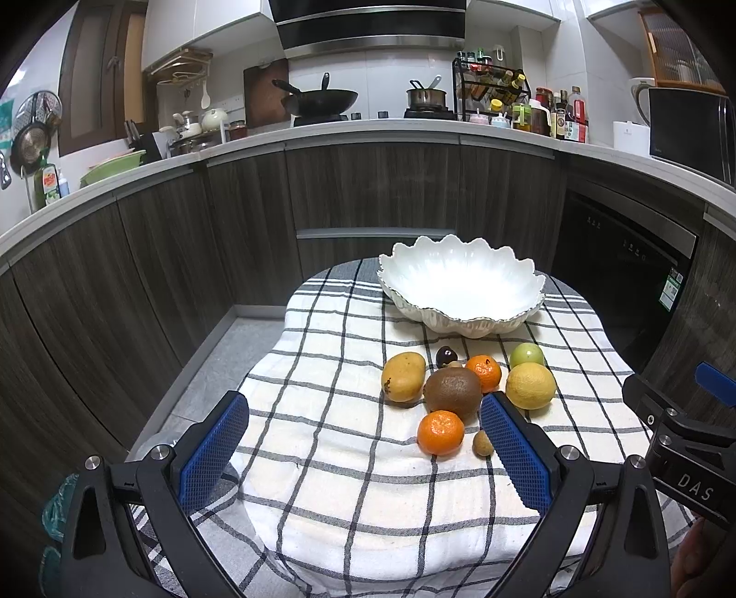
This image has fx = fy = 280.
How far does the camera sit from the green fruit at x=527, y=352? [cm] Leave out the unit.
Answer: 30.8
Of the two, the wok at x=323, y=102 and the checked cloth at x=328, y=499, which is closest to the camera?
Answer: checked cloth
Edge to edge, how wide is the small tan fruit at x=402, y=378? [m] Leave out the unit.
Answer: 0.047
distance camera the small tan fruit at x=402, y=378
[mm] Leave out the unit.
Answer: 298
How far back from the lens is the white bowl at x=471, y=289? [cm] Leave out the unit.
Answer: 50.3
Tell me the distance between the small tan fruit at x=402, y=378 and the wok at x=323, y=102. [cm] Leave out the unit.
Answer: 108.1
